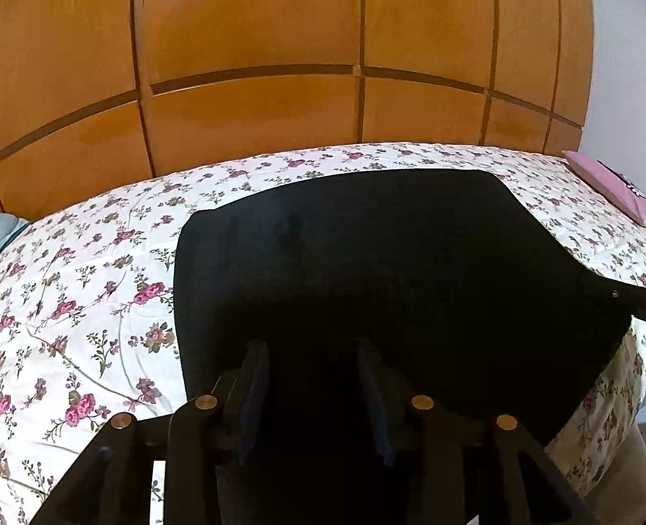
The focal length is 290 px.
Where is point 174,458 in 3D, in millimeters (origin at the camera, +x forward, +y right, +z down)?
(50, -34, 46)

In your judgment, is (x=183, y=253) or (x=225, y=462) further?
(x=183, y=253)

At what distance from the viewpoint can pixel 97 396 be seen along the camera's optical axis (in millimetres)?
131

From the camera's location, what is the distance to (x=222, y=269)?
0.182 m

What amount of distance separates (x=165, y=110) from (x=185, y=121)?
42 millimetres

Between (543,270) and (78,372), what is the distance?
0.350m

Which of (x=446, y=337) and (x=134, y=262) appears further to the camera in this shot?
(x=134, y=262)

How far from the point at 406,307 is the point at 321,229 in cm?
8.0

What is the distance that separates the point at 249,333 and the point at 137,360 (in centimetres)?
9.0

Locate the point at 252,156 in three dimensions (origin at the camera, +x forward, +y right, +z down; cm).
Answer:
(45.2, -11.6, -17.6)

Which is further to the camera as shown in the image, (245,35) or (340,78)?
(340,78)

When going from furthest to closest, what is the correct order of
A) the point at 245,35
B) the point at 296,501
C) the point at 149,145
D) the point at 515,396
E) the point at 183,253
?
the point at 149,145
the point at 245,35
the point at 183,253
the point at 515,396
the point at 296,501

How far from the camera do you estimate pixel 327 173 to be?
391 millimetres

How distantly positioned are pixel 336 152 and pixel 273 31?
0.808 feet

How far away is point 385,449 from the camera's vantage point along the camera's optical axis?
0.213 feet

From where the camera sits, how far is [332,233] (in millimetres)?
199

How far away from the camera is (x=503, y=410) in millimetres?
115

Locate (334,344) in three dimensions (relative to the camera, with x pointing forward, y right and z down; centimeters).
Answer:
(14.5, 0.6, 4.2)

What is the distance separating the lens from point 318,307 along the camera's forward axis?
16.0cm

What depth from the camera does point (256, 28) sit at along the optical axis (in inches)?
13.93

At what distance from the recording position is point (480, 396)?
0.123 meters

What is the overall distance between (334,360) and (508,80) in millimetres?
847

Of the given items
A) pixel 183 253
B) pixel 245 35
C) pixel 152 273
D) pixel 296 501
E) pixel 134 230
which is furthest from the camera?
pixel 245 35
